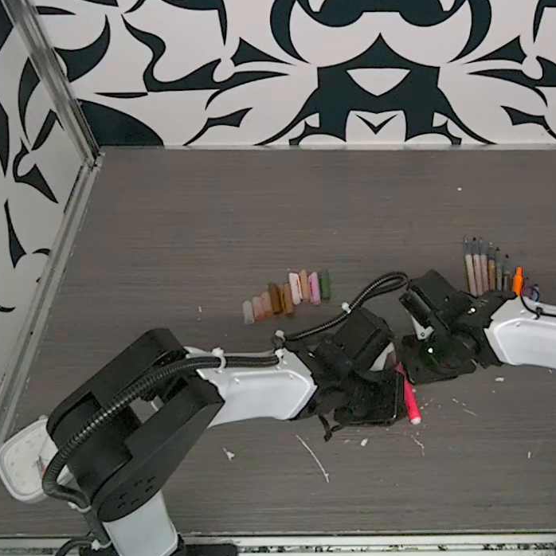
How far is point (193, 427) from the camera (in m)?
0.481
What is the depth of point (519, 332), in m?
0.627
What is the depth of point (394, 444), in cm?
86.3
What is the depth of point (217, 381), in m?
0.509
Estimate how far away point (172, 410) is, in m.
0.471
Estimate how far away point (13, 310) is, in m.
1.019
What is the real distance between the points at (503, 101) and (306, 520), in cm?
82.7
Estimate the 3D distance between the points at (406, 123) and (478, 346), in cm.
64.2
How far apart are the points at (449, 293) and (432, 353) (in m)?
0.096
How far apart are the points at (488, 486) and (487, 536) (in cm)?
6.3
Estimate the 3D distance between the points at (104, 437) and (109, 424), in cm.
1.2
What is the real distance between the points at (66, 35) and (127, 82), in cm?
13.0
